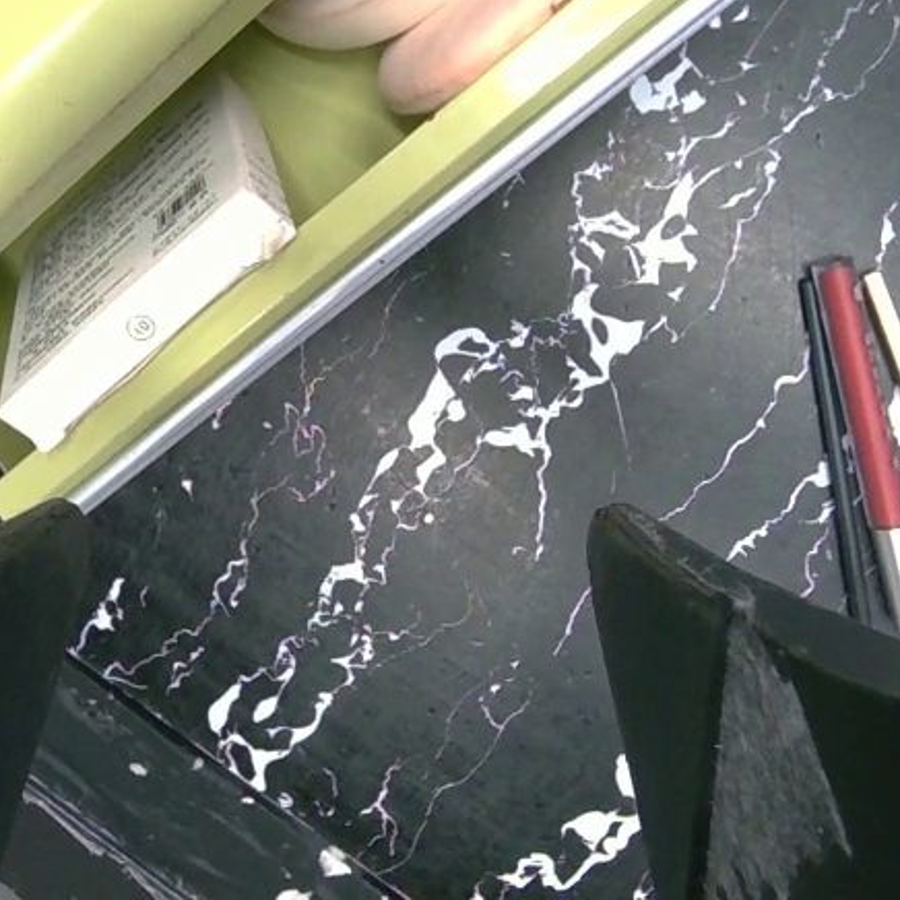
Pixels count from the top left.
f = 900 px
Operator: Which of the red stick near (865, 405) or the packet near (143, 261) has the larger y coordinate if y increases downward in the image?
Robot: the red stick
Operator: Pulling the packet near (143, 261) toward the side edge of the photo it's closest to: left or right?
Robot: left
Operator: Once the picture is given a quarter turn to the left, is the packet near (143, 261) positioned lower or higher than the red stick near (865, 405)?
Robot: lower
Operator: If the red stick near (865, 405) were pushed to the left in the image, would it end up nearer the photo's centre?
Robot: yes
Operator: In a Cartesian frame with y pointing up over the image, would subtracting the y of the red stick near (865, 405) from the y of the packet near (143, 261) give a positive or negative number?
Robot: positive
